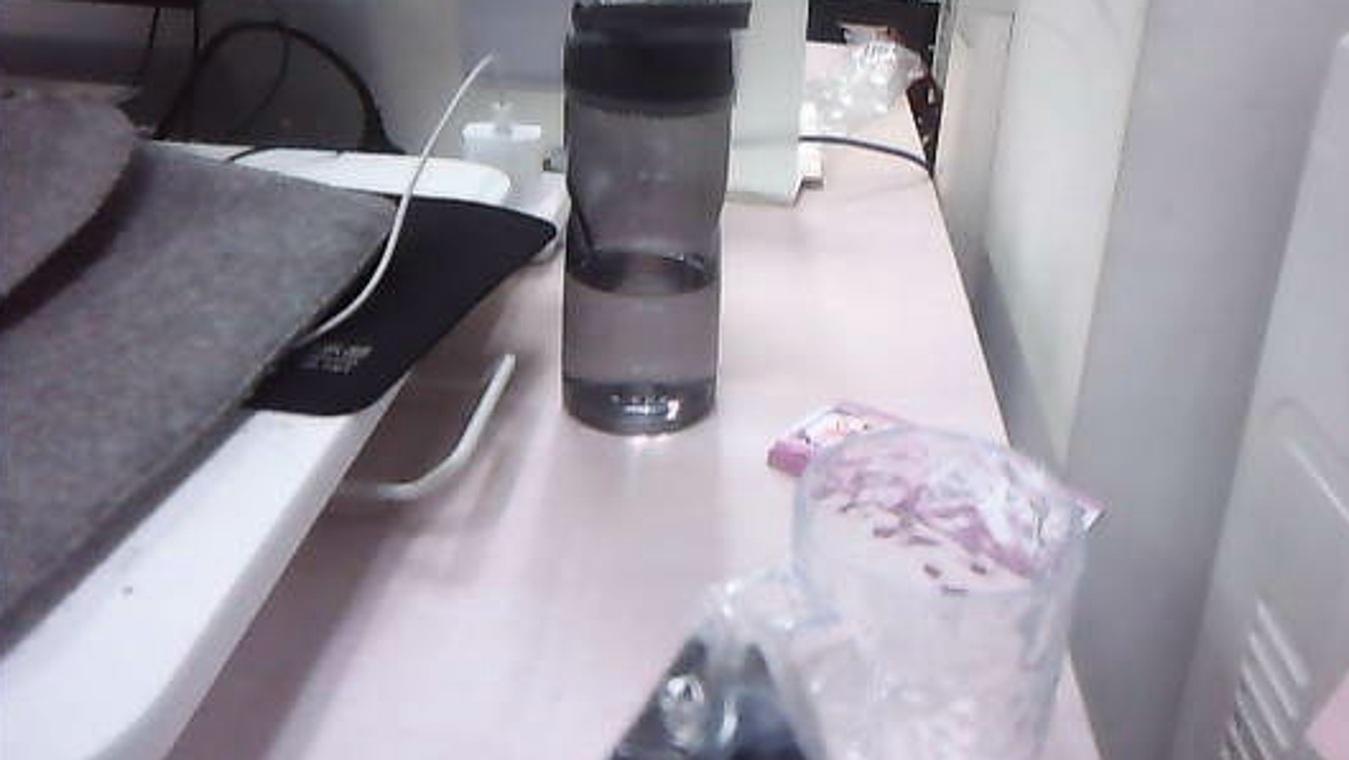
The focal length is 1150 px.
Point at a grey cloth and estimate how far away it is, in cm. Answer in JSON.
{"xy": [144, 314], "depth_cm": 41.1}
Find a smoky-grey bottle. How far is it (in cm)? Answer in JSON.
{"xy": [646, 212], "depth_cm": 48.7}
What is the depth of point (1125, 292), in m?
0.521
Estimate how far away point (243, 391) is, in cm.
39.9
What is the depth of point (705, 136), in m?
0.483
